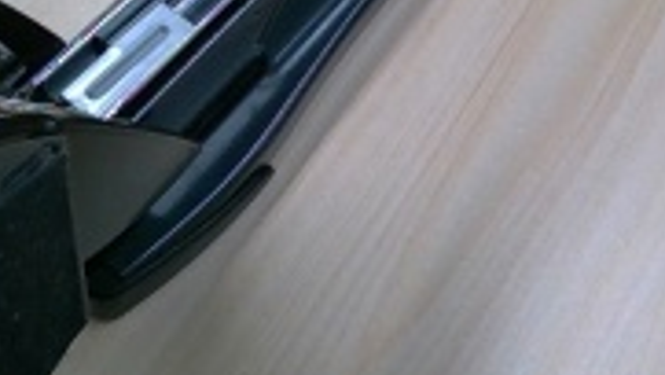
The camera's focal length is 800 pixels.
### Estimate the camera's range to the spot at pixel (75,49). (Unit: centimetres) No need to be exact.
16

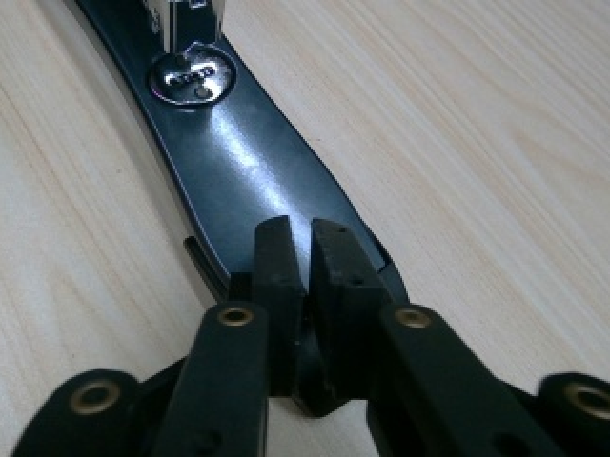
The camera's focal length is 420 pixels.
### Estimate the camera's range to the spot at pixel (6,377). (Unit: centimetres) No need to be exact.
10

